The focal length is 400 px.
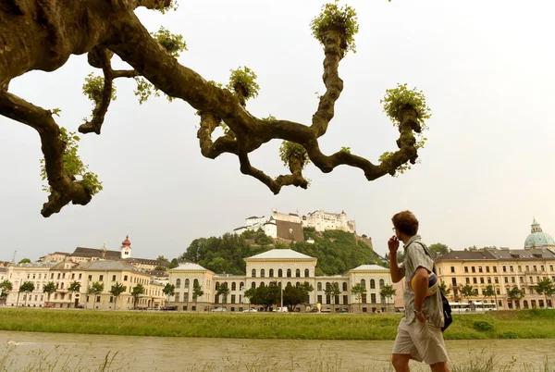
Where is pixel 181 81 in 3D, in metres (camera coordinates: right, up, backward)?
(-1.13, 1.23, -4.74)

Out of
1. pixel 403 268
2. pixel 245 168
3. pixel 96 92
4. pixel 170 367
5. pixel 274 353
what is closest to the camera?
pixel 403 268

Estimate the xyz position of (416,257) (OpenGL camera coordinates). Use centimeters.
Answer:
(119, -61, -341)

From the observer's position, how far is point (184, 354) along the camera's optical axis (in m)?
15.9

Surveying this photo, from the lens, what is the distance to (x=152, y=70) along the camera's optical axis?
14.6 feet

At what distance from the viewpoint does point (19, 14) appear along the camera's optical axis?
2900 millimetres

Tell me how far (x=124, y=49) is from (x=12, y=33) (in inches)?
53.1

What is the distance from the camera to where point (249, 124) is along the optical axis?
5.82 m

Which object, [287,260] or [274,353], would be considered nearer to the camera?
[274,353]

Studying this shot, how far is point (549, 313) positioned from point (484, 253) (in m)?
41.5

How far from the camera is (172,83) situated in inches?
185

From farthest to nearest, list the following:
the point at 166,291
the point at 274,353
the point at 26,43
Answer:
1. the point at 166,291
2. the point at 274,353
3. the point at 26,43

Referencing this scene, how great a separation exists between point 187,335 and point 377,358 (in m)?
14.1

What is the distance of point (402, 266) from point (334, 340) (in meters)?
23.0

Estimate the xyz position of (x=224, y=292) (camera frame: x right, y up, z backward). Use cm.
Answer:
(-930, -1868, -7000)

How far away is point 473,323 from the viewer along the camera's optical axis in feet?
97.1

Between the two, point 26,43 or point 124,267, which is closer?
point 26,43

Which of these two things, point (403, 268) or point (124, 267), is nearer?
point (403, 268)

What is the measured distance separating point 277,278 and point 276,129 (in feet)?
235

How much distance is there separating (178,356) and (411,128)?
12.0 metres

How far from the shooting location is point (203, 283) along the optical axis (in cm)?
7506

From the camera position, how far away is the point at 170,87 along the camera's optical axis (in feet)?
15.6

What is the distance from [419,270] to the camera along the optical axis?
3.29 meters
